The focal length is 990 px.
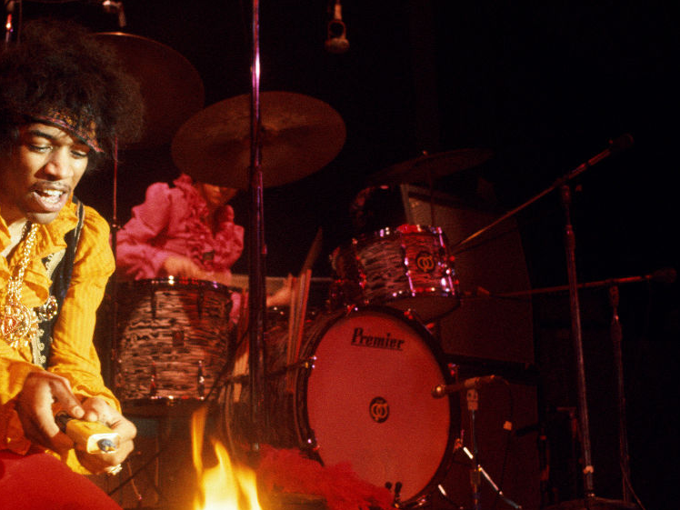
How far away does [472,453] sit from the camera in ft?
15.0

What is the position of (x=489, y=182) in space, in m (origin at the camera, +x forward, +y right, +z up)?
(7.17, 1.06, 0.52)

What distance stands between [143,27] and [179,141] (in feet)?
5.77

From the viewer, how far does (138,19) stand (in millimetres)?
6595

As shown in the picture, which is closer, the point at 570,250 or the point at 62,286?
the point at 62,286

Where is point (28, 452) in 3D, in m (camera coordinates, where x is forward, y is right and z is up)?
(2.86, -0.91, -0.58)

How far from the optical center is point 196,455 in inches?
143

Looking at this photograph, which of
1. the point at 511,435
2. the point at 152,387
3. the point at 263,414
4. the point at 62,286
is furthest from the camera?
the point at 511,435

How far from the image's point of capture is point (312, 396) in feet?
15.2

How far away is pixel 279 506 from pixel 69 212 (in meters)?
1.32

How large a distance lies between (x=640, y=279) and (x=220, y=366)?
2.20 meters

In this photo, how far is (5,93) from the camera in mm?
2914

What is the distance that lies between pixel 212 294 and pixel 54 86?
2.21m

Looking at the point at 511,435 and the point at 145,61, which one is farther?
the point at 511,435

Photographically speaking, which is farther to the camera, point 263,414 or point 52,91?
point 263,414

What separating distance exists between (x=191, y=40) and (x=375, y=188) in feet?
6.35

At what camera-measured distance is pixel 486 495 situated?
255 inches

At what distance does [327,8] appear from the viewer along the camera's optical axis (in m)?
7.13

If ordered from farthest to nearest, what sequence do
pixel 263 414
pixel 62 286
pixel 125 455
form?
pixel 263 414 → pixel 62 286 → pixel 125 455

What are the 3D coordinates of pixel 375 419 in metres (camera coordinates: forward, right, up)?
(4.80, 0.17, -0.79)

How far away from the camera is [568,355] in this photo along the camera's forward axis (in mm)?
6827

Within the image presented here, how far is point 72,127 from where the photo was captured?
2976 millimetres

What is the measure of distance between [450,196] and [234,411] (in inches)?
91.7
